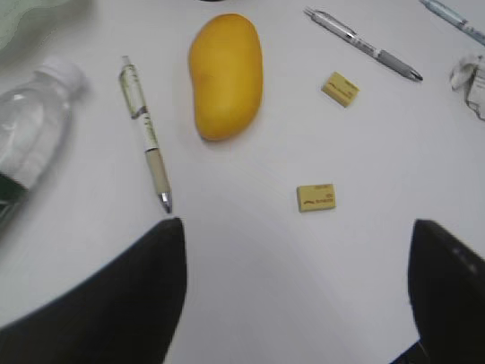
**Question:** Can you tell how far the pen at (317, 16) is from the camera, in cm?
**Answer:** 45.9

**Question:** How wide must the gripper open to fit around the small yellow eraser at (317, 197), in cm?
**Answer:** 2.2

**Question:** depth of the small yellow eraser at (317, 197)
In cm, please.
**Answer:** 38.5

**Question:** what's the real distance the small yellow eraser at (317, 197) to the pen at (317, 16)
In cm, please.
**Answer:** 19.3

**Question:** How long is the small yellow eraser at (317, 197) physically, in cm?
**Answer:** 3.3

